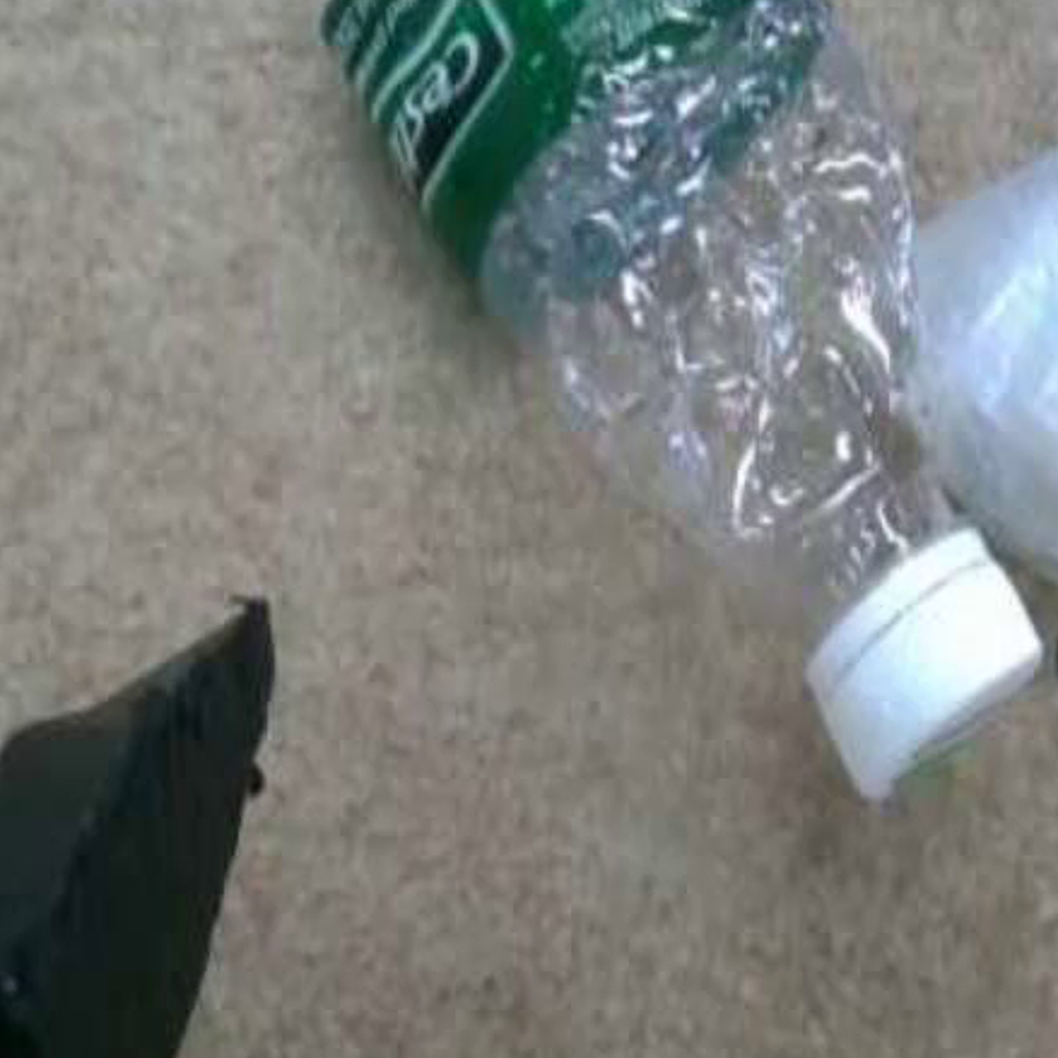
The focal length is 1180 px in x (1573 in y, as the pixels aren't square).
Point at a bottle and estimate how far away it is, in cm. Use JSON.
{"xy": [608, 75], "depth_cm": 19.1}
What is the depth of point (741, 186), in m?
0.19
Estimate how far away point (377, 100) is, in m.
0.21
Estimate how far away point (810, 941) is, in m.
0.19
